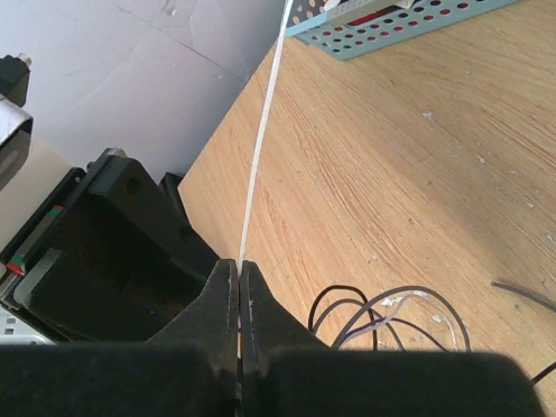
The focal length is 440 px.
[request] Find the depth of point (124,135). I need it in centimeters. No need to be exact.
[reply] The camera is 67 centimeters from point (124,135).
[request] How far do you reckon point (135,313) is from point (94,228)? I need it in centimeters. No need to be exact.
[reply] Approximately 4 centimeters.
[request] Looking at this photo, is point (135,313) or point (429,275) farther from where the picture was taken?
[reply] It would be point (429,275).
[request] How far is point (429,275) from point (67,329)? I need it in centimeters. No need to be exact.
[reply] Around 27 centimeters, point to point.
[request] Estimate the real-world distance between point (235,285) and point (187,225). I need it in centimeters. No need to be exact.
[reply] roughly 9 centimeters
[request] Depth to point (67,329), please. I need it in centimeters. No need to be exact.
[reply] About 15 centimeters from the camera.
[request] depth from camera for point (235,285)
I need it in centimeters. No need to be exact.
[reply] Its depth is about 12 centimeters.
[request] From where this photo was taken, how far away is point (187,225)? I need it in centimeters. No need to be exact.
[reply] 20 centimeters, roughly.
